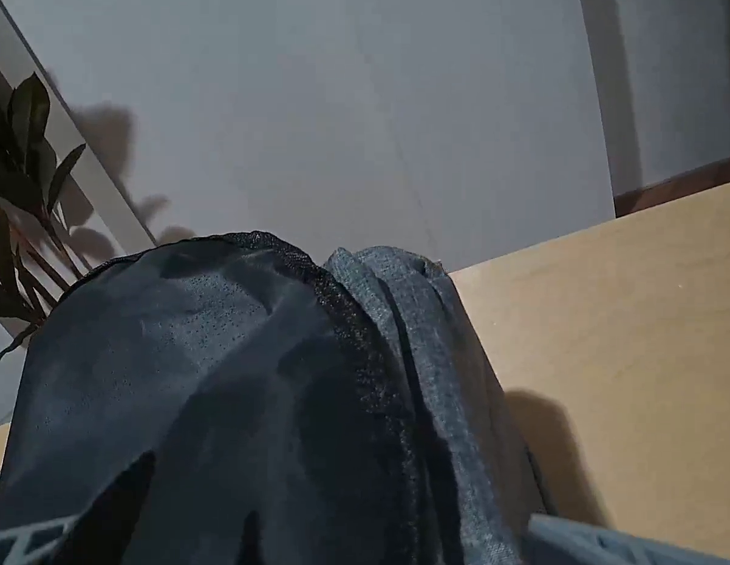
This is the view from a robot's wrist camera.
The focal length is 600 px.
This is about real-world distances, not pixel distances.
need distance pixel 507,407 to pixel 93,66 It's about 155.7 centimeters.
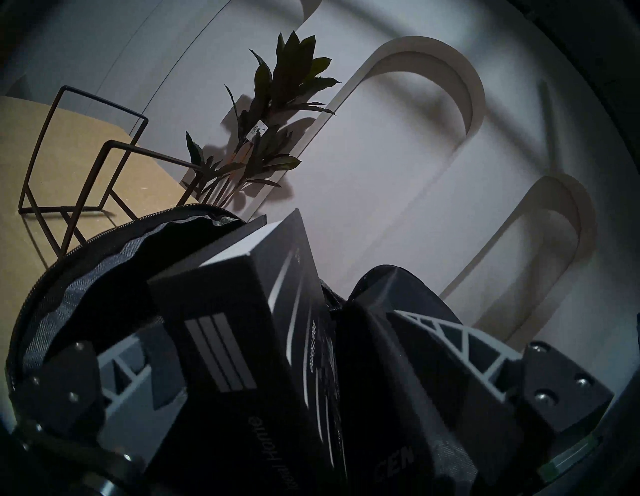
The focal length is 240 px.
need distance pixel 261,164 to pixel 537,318 It's about 218.2 centimeters.
